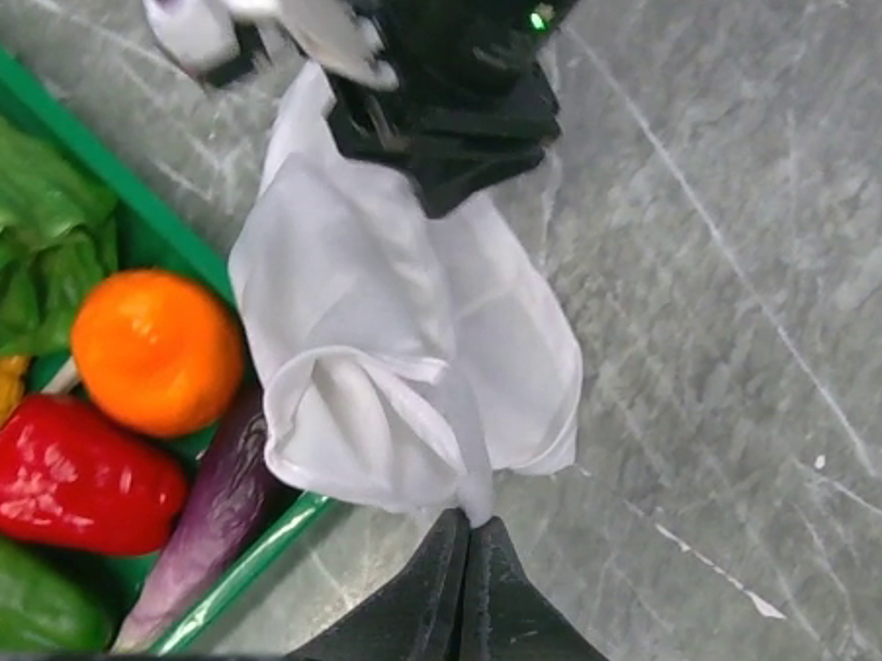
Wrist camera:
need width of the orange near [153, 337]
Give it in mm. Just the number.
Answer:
79
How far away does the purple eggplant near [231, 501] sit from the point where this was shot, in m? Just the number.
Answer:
0.366
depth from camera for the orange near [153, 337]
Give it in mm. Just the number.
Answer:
359
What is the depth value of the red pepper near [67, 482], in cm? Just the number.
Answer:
34.1
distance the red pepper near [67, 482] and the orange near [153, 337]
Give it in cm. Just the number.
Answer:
7.6
